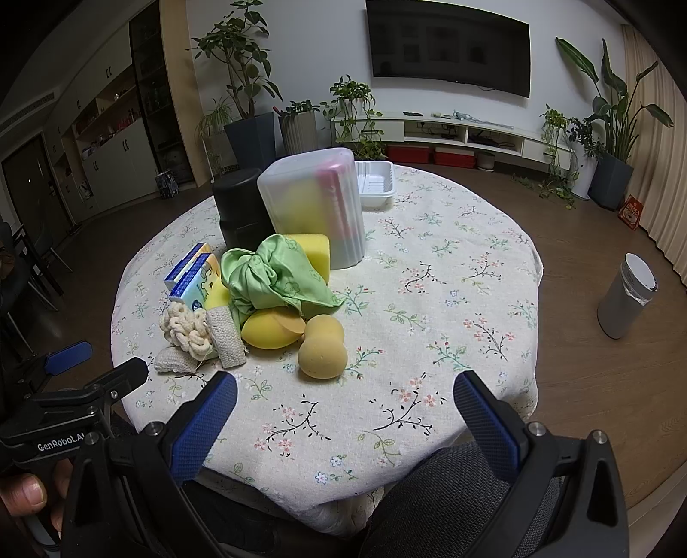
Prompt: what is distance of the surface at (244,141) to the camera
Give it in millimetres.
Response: ~1714 millimetres

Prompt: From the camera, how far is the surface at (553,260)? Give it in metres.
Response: ~0.989 metres

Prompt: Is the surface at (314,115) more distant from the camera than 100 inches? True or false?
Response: false

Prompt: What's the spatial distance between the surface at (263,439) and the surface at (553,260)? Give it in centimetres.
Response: ~139.6 centimetres

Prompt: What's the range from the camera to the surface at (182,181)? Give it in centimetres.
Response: ~213.1 centimetres

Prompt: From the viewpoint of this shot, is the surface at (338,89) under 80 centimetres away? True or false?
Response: false

